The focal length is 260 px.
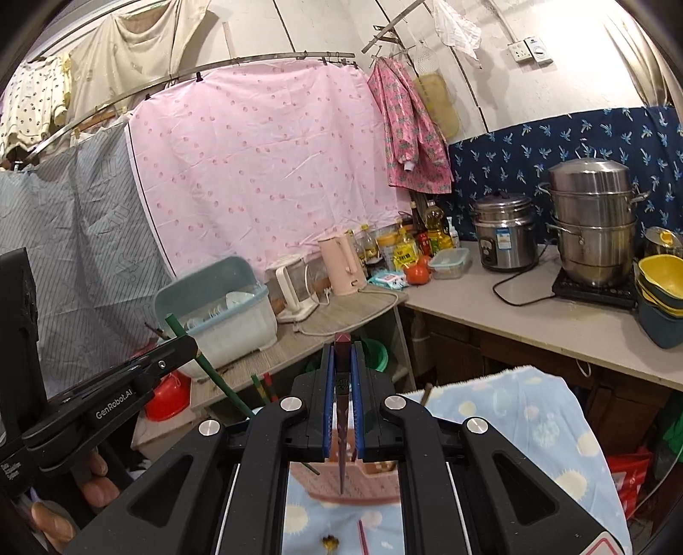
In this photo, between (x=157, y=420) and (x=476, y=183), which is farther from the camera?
(x=476, y=183)

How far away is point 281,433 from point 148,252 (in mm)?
1053

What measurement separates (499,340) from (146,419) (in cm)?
128.1

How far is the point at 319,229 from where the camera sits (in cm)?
114.6

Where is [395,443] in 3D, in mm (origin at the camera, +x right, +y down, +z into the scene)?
(14, 42, 62)

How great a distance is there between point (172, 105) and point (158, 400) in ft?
3.75

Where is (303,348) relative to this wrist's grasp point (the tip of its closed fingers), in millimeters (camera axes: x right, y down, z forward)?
(-123, 148, 655)

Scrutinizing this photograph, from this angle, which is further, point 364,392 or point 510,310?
point 510,310

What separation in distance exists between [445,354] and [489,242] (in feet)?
1.64

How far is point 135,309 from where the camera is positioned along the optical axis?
80.1 cm

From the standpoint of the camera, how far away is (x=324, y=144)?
1095 millimetres

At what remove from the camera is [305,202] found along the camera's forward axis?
3.580 feet

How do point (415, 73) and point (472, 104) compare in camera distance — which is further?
point (415, 73)

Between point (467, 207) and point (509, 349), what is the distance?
0.81 meters

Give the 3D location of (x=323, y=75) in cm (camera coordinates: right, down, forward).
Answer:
(-10.0, -107.7, 102.7)

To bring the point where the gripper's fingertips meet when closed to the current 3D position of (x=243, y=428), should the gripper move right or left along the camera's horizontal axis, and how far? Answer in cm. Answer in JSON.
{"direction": "left", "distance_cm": 3.0}

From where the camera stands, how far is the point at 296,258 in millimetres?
987

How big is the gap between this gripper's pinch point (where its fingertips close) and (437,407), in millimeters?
431

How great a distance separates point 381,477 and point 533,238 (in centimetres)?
89.2

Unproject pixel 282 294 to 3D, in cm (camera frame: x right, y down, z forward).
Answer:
(-25.2, 3.1, 107.3)

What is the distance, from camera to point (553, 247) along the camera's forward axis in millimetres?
871

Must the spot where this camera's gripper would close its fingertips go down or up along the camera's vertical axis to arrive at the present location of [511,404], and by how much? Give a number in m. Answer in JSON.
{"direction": "down", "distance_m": 0.181}

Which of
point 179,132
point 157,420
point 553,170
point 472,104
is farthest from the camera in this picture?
point 472,104

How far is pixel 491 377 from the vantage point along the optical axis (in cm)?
49.5

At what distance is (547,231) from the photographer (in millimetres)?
877

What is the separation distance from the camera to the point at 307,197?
1094 mm

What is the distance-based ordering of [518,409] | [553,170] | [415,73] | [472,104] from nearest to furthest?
[518,409] → [553,170] → [472,104] → [415,73]
